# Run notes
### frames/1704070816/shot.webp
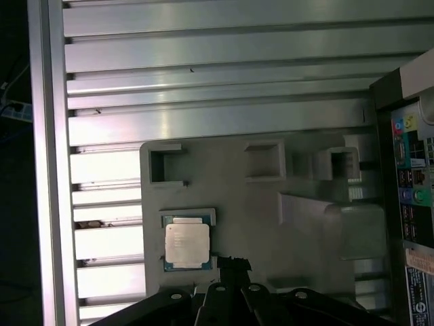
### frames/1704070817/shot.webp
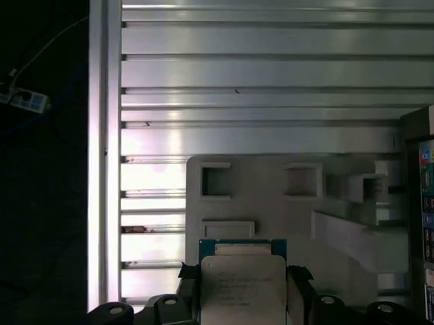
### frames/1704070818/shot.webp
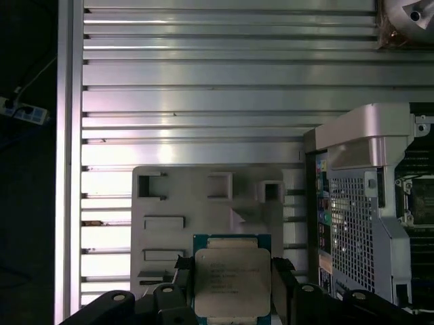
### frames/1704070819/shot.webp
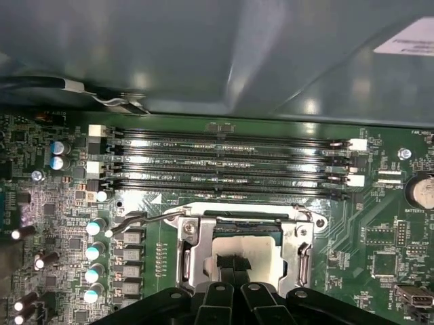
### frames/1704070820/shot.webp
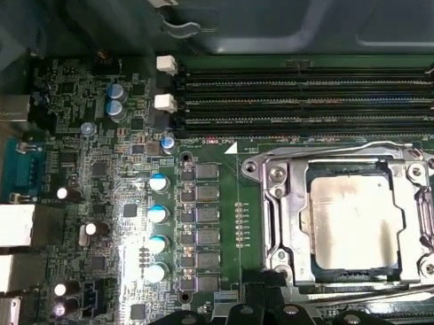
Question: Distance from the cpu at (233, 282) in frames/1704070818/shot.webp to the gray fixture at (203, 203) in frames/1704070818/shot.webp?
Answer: 23.8cm

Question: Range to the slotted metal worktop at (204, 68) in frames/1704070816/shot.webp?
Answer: 29.2cm

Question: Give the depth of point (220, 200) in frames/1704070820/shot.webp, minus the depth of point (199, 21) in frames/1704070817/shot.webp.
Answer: -18.2cm

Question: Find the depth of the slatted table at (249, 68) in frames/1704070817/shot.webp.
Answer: 35.4cm

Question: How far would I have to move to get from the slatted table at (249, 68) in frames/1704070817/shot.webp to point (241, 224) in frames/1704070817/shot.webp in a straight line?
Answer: 18.1cm

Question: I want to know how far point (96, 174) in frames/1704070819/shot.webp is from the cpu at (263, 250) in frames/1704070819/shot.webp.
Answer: 10.7cm

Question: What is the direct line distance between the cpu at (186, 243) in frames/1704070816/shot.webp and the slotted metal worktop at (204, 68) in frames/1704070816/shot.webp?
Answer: 18.5cm

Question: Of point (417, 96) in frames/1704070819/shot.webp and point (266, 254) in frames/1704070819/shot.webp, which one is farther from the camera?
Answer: point (266, 254) in frames/1704070819/shot.webp

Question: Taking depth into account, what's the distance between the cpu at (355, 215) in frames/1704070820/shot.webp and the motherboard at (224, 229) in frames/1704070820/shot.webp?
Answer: 6.3cm

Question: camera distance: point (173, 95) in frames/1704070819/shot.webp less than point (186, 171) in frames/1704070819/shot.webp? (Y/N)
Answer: Y

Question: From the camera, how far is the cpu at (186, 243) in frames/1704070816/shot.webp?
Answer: 26.2cm

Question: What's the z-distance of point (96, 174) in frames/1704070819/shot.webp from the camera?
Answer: 15.0cm

